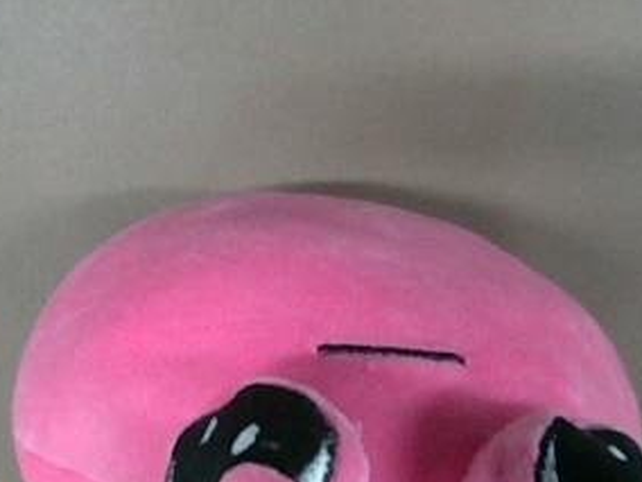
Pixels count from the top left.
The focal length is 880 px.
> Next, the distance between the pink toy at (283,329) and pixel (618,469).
The actual distance between the pink toy at (283,329) and pixel (618,469) is close to 8.5 centimetres.
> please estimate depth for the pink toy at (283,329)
Along the camera's viewing axis, the pink toy at (283,329) is 21.4 centimetres out.
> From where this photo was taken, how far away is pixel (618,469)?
The distance between the camera and pixel (618,469) comes out to 16.8 centimetres.
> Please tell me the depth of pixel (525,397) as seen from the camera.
Pixel (525,397) has a depth from the camera of 21.0 centimetres.
